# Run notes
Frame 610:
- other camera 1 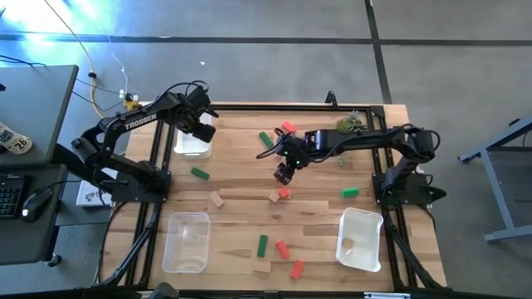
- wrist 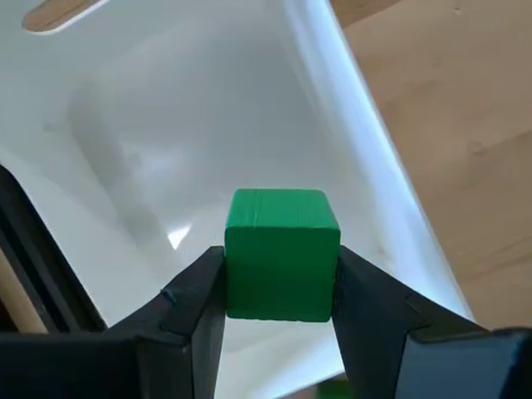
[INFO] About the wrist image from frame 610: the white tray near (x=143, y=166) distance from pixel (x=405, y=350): 6.7 inches.
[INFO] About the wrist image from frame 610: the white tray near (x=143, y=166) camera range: 7.8 inches.
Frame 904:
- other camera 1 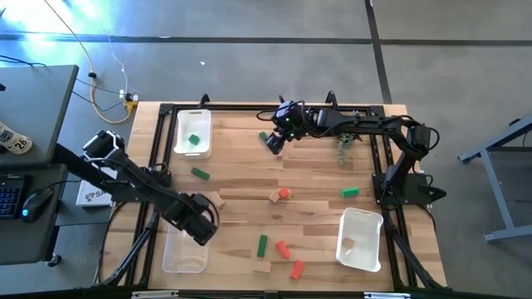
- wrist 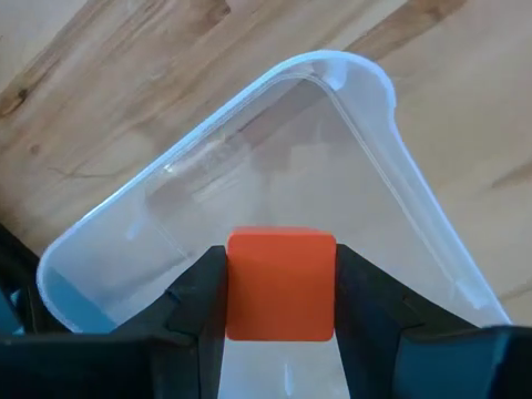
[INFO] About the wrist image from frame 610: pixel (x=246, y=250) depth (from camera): 3.6 inches.
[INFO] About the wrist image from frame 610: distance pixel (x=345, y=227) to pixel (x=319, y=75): 3.3 inches.
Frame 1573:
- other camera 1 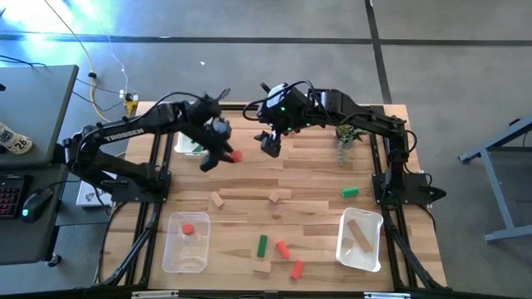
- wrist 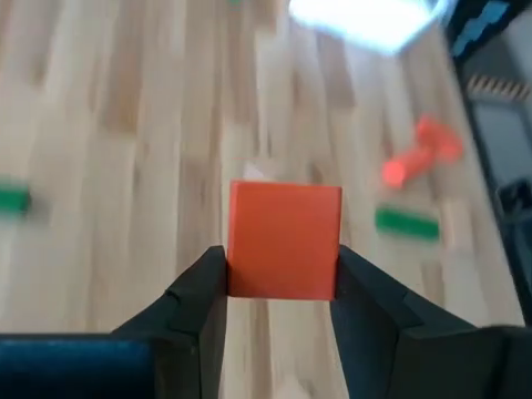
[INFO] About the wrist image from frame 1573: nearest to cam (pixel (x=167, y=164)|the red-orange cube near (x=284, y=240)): The red-orange cube near (x=284, y=240).
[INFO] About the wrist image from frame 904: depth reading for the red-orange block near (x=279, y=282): 3.9 inches.
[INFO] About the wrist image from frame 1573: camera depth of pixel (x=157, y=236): 13.0 inches.
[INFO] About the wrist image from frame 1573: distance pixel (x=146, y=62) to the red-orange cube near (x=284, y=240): 14.5 inches.
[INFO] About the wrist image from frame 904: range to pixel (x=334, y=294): 3.7 inches.
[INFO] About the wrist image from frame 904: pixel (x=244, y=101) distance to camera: 7.0 inches.
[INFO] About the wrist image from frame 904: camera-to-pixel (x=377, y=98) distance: 7.0 inches.
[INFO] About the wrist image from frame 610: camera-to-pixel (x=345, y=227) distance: 8.1 inches.
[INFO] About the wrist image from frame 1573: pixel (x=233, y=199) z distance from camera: 3.7 inches.
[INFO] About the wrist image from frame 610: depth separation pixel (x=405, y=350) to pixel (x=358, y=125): 5.1 inches.
